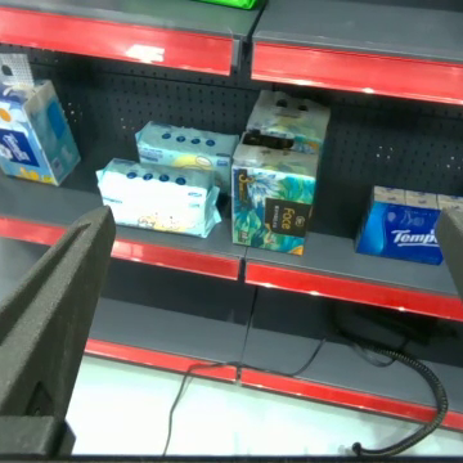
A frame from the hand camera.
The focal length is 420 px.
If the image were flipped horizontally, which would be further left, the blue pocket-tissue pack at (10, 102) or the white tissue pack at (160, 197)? The white tissue pack
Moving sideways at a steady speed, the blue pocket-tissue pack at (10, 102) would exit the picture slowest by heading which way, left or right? Right
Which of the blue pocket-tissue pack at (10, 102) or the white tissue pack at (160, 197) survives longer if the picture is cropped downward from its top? The white tissue pack
